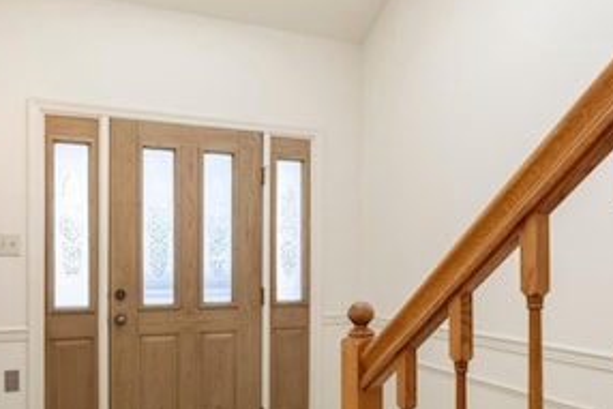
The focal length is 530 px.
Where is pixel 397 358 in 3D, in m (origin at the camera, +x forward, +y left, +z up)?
(1.07, -0.18, -0.32)

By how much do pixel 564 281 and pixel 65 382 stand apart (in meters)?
2.50

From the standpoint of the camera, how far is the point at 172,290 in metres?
3.02

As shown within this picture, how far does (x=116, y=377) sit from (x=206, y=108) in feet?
5.41

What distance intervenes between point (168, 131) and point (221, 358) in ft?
4.52

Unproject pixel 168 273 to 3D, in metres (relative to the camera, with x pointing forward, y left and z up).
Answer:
(3.02, 0.81, -0.41)

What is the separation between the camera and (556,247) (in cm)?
217

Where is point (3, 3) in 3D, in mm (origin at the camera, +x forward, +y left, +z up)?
(2812, 1586, 1026)

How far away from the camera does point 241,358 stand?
315 centimetres

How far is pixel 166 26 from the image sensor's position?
3169 millimetres

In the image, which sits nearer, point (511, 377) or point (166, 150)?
point (511, 377)

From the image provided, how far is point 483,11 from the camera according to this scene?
268 centimetres

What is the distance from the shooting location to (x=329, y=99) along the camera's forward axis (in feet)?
11.7

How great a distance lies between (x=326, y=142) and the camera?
11.6 ft

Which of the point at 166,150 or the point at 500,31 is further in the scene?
the point at 166,150

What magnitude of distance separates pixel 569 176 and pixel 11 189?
8.89 ft

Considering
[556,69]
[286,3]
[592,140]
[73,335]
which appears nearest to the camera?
[592,140]

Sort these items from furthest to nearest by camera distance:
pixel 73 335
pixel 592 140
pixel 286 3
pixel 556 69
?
pixel 286 3
pixel 73 335
pixel 556 69
pixel 592 140

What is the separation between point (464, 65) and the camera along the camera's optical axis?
109 inches

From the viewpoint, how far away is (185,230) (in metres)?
3.08

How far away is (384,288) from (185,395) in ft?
4.48

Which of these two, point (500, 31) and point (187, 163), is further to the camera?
point (187, 163)

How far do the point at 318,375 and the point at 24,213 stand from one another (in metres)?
1.98
